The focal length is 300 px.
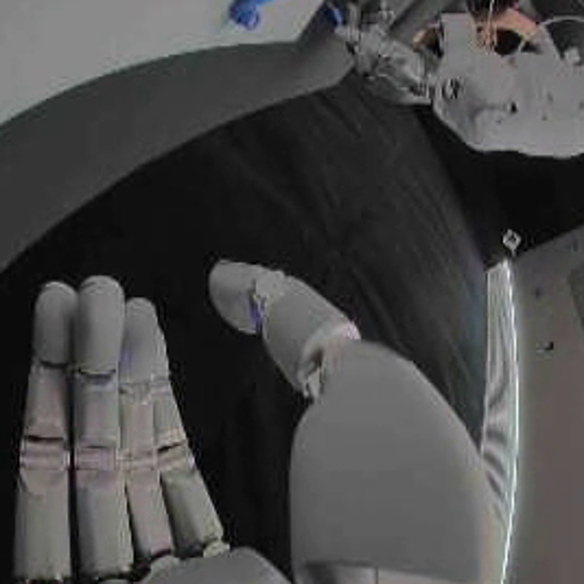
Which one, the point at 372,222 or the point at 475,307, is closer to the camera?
the point at 372,222

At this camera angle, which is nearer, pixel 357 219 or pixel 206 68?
pixel 206 68

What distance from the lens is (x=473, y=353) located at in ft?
5.390

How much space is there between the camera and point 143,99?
0.226 metres

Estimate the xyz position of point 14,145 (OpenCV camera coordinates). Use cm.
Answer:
(-16.5, -8.8, 12.8)

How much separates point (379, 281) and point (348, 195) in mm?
273

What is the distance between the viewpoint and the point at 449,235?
5.956 feet

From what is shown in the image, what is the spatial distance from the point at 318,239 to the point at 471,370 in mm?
1245

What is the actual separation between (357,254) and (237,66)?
770 mm

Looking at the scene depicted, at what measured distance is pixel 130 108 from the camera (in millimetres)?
219

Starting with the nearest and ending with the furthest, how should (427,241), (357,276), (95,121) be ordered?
(95,121) → (357,276) → (427,241)

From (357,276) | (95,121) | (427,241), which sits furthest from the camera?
(427,241)

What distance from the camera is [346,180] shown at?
113.6 cm

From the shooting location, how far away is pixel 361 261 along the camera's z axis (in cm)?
103.7

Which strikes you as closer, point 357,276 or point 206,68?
point 206,68

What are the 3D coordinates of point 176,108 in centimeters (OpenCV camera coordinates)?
(-11.4, -16.4, 28.7)

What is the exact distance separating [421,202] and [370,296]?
33.99 inches

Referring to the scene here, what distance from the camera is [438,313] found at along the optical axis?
1.377 m

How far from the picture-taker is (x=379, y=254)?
113.1 cm

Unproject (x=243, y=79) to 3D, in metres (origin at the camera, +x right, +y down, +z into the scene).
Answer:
(-0.053, -0.231, 0.368)

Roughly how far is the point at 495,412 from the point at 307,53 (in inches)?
70.41

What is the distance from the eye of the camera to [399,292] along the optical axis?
1161mm

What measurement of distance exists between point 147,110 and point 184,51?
2.30 inches
